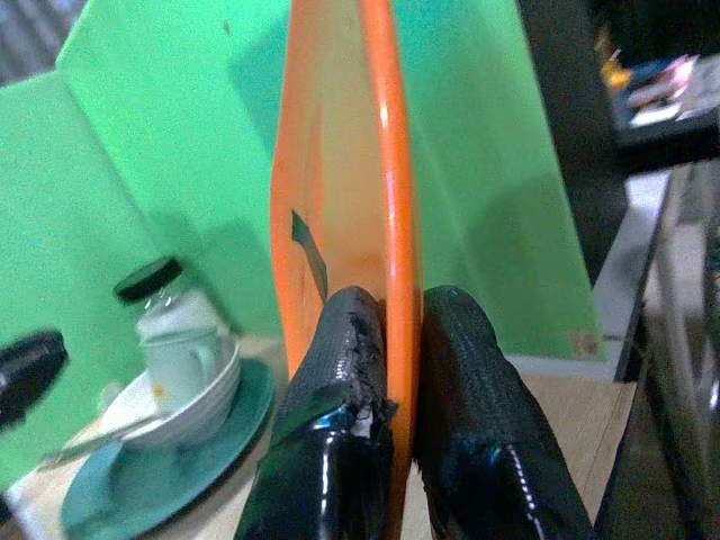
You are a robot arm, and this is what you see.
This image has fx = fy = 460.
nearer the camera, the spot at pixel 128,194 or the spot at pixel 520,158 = the spot at pixel 520,158
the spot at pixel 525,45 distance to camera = 10 inches
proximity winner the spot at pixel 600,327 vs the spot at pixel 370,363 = the spot at pixel 370,363
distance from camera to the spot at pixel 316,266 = 6 inches
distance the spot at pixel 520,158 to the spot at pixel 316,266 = 7 inches
